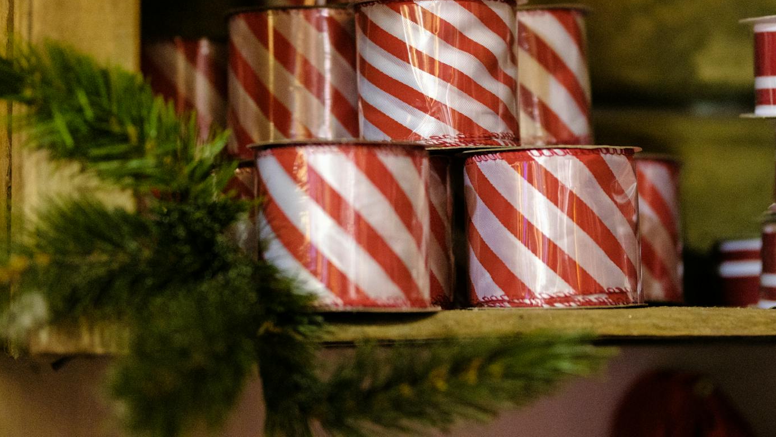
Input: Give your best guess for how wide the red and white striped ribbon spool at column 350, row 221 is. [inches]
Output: About 2.7 inches
